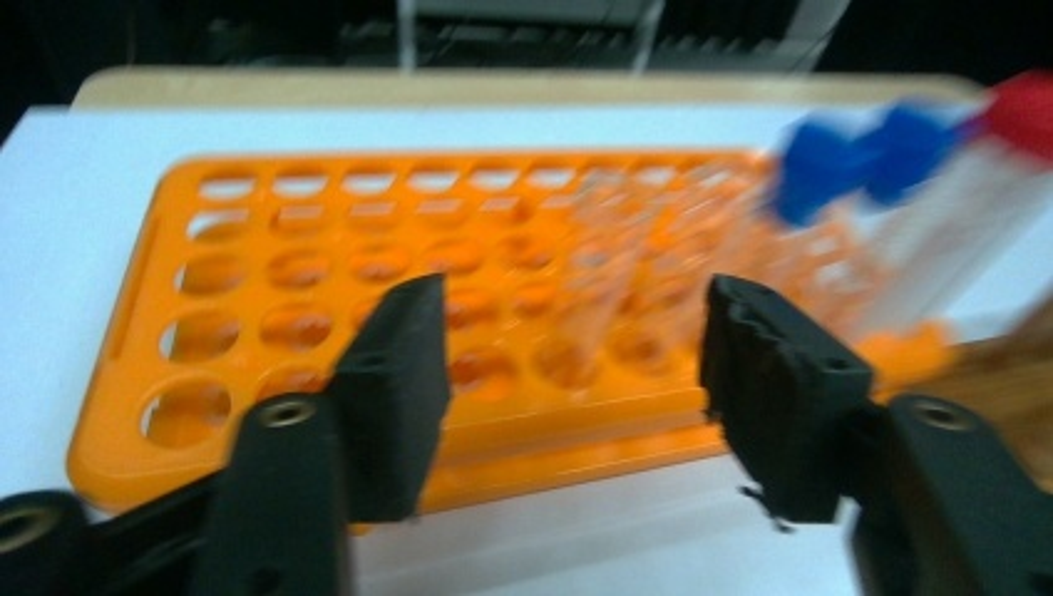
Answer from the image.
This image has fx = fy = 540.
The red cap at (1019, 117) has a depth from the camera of 11 cm.
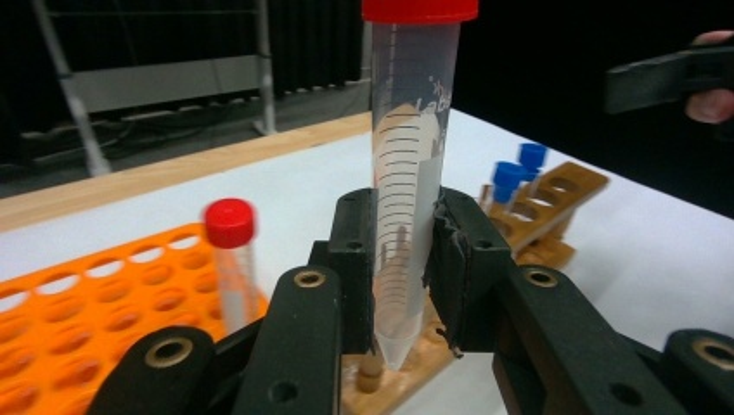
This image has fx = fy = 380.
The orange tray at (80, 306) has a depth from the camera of 20 cm.
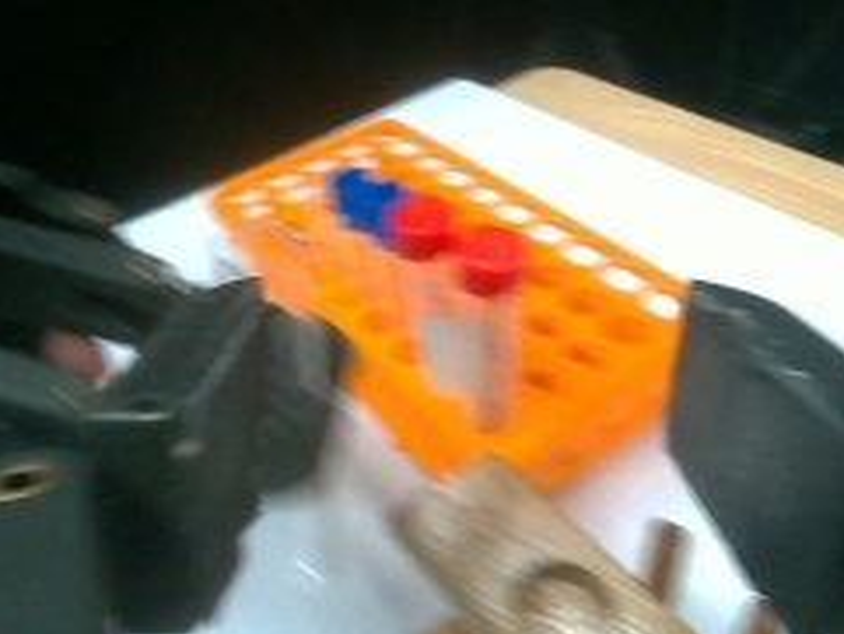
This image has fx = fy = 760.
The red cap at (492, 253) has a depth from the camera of 21 cm.
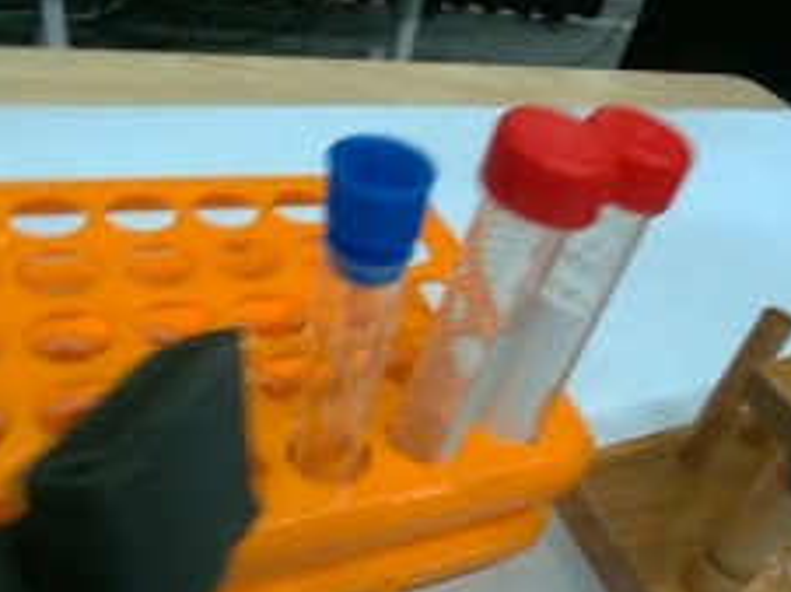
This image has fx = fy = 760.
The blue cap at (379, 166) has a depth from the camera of 11 cm.
